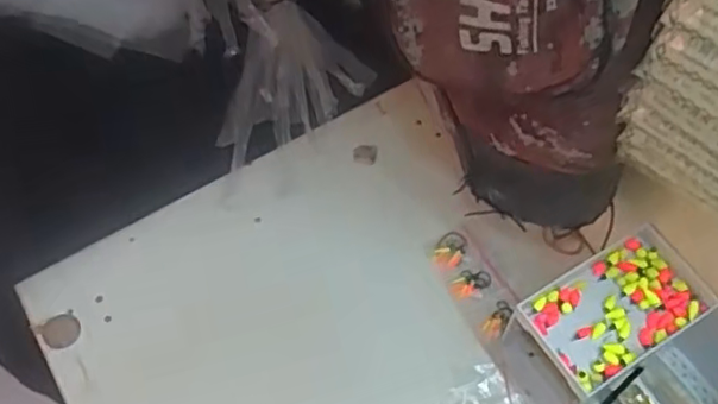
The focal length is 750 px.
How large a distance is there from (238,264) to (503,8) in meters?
0.404

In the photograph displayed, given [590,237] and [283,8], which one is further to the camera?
[283,8]

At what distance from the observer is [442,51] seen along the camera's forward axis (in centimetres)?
48.3

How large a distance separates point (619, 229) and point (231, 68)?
0.447 metres

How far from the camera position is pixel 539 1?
422 mm

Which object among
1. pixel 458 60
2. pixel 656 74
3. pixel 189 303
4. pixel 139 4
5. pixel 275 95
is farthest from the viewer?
pixel 139 4

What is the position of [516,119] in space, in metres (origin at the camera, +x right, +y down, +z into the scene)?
(0.113, -0.059, 0.536)

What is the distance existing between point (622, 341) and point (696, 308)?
0.070 metres

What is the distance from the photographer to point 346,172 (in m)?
0.786

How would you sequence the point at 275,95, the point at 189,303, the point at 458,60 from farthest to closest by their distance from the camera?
the point at 275,95 > the point at 189,303 > the point at 458,60

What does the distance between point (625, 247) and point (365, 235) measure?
0.247 meters

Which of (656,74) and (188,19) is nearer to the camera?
(656,74)

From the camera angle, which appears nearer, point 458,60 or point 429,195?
point 458,60

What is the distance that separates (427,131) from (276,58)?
183 mm

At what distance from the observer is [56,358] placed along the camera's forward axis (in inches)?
27.04

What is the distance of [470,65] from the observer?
1.611 ft

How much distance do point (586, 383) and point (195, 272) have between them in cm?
37.6

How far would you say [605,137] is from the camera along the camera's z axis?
0.525 meters

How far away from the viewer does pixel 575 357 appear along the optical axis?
59.9cm

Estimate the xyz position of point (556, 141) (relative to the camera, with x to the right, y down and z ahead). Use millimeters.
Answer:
(141, -43, 529)

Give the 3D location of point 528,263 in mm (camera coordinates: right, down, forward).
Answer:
(167, 61, 737)

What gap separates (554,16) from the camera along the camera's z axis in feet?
1.432

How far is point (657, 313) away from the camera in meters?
0.615
